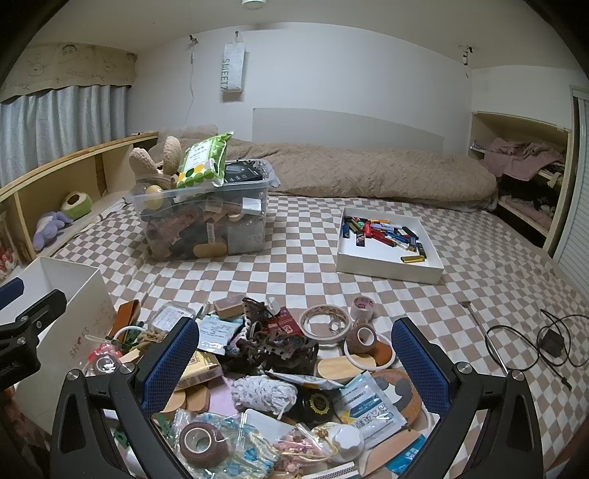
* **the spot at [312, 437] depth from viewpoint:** 19.0 centimetres
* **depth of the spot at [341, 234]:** 62.2 centimetres
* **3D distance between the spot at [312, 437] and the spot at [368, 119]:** 135.7 centimetres
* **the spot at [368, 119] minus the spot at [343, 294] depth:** 61.1 centimetres
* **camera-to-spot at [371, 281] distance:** 50.2 centimetres
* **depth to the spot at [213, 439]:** 16.1 centimetres
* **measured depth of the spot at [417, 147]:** 113.0 centimetres
